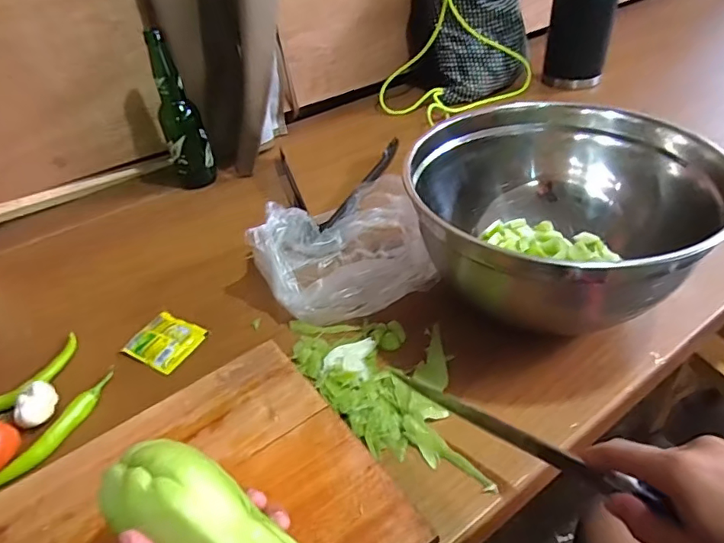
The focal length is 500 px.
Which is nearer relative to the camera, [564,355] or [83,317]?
[564,355]

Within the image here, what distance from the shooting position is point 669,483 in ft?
0.96

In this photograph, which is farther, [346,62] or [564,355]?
[346,62]

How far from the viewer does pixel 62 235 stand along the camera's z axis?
78.9 cm

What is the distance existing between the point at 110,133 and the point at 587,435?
0.82m

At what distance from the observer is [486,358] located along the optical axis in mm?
539

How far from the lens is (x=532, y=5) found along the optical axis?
1.28 m

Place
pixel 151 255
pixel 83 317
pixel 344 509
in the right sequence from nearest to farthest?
pixel 344 509
pixel 83 317
pixel 151 255

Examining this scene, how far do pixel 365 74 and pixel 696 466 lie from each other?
3.250 feet

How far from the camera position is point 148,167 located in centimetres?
89.2

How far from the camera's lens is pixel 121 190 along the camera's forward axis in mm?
885

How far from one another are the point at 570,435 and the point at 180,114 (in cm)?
70.6

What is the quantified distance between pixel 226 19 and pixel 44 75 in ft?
0.94

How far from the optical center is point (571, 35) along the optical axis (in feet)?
3.41

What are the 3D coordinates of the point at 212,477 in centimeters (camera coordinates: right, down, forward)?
(-9.5, 13.1, 31.8)

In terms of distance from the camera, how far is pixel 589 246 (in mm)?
622

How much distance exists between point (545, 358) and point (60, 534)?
46.8cm

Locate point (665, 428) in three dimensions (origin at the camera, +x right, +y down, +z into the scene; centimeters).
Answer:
(79.2, 41.1, 130.2)

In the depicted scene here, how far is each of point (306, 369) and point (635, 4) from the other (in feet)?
6.77

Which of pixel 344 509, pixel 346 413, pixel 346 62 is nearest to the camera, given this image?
pixel 344 509

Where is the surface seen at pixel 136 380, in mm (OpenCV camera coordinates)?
(-239, 116, 530)

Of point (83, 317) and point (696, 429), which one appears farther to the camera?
point (696, 429)

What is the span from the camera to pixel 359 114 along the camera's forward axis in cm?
104.1
